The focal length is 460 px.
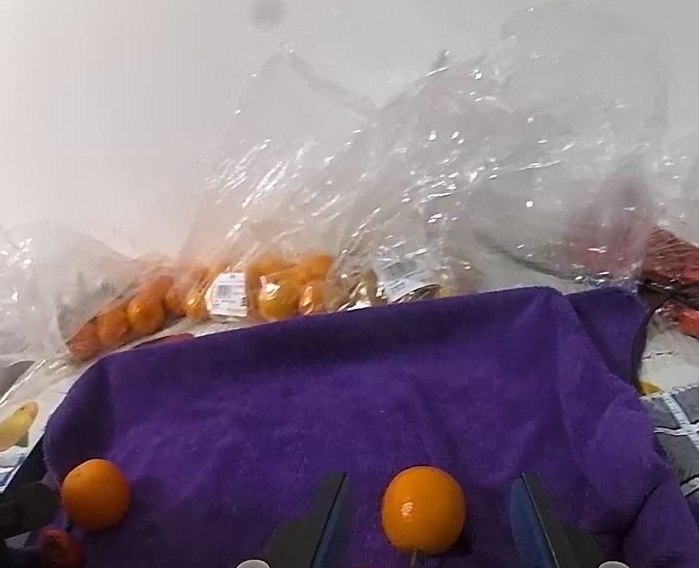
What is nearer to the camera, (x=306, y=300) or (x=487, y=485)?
(x=487, y=485)

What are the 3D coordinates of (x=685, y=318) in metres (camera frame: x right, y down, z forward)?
(0.209, 0.014, 0.235)

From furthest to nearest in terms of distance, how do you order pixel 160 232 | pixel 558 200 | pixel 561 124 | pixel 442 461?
1. pixel 160 232
2. pixel 558 200
3. pixel 561 124
4. pixel 442 461

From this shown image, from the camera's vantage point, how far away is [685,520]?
0.096 metres

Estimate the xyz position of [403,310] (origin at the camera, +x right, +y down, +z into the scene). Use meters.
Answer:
(0.032, 0.016, 0.273)

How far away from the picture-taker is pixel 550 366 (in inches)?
8.52

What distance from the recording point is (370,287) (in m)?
0.327

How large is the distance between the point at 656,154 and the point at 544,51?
0.718 feet

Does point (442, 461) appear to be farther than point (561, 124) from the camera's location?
No

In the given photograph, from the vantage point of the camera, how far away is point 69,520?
204 millimetres

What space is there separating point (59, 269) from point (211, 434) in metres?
0.241

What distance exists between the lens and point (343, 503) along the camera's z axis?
0.098m

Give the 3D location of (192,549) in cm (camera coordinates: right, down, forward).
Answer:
(-7.6, 11.4, 17.5)

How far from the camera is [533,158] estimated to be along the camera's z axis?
253mm

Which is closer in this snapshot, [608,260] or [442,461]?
[442,461]

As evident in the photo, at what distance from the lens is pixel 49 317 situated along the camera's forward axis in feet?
1.255

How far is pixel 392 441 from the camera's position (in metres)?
0.211

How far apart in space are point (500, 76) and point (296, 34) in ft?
0.886

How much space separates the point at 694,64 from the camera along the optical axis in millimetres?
304

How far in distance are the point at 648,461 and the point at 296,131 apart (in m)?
0.342

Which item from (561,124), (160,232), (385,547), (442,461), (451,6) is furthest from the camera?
(160,232)

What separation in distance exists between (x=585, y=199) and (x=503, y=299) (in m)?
0.080

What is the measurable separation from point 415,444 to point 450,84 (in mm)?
214
